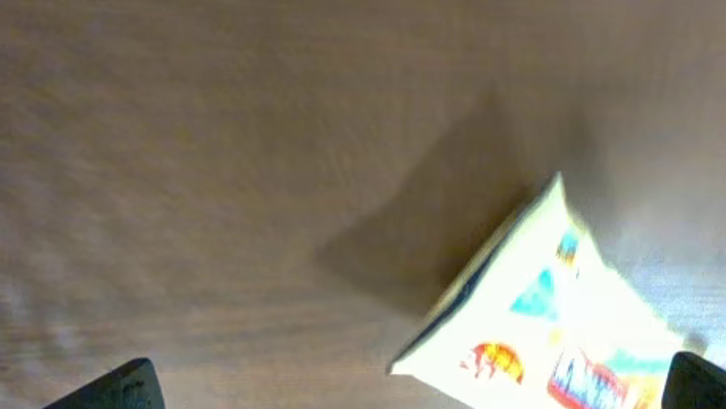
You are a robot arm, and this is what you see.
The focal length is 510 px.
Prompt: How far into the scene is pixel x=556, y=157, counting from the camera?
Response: 30.4cm

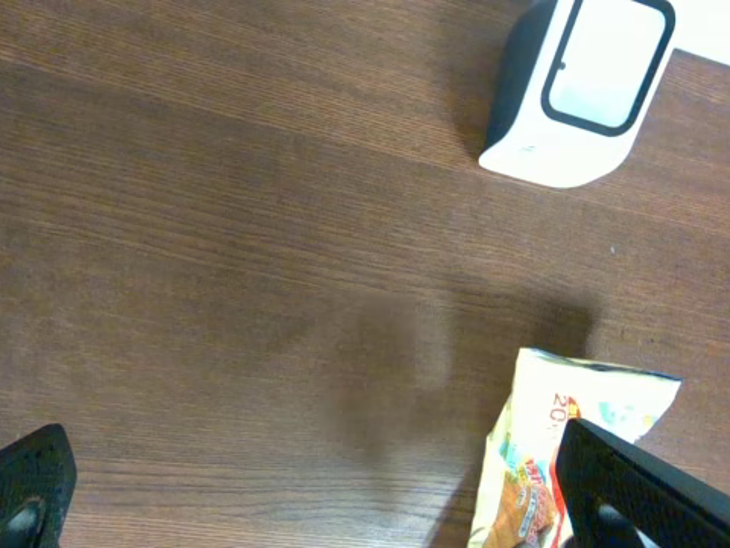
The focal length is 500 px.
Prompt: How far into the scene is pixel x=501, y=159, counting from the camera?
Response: 37.8cm

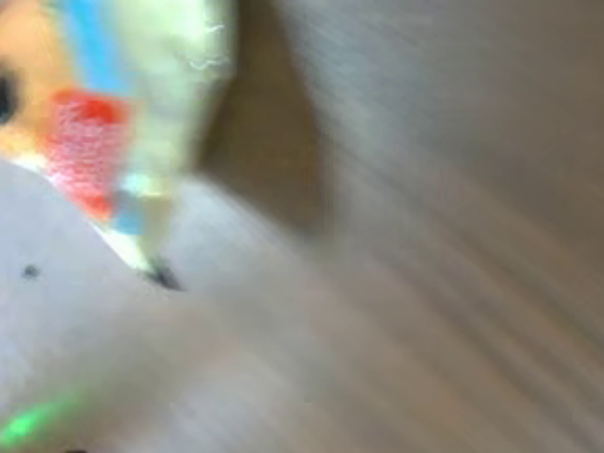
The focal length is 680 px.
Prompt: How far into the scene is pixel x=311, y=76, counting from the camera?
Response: 16.8cm

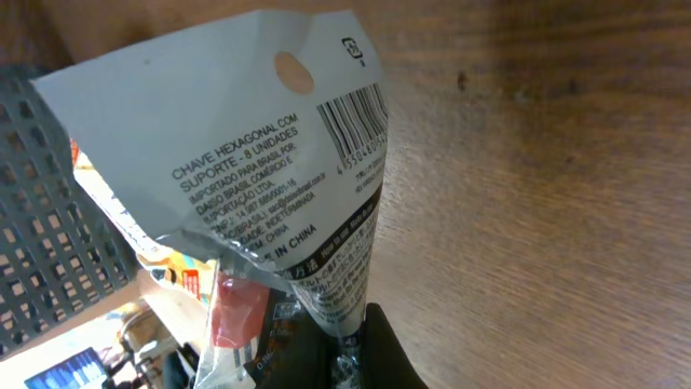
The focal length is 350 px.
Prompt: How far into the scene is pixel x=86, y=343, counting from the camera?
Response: 231.9cm

